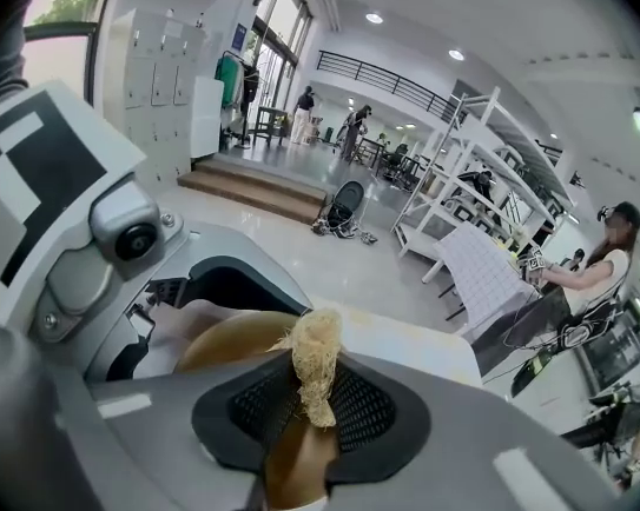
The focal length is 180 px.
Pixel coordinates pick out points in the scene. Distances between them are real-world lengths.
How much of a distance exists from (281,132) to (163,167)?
3086mm

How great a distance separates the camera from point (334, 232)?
185.3 cm

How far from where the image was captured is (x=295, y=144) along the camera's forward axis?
4.043 meters

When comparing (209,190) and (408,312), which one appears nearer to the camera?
(408,312)

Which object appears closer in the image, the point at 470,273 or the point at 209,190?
the point at 470,273

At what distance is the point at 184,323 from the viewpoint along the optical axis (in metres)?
0.133

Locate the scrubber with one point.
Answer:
(317,372)

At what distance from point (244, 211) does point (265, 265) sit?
181.5cm

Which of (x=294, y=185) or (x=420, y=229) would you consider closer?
(x=420, y=229)

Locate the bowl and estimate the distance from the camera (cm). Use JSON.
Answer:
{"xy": [232, 339], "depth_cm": 11.2}

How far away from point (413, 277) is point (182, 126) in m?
3.027

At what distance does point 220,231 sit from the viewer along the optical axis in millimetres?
107

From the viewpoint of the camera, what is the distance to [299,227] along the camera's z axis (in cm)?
176.7

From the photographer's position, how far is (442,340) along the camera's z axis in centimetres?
21.2

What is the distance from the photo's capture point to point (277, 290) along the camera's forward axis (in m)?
0.120

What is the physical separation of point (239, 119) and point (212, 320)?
3823 millimetres

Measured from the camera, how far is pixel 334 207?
202.2 cm

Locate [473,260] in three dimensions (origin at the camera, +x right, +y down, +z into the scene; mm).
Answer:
(1166, 27, 1115)

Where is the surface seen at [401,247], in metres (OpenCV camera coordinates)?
(1.011, -0.102, 2.108)
